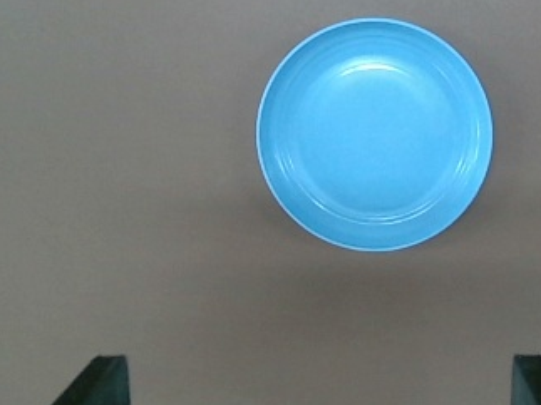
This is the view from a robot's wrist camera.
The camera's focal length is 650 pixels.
Tell me whether the blue plate at <376, 121> is left or right of the end effector. Tell me briefly.

Looks like right.

Tell me how much farther the gripper must advance to line up with the blue plate at <376, 121>. Tell me briefly.

0.402 m from the fingertips.

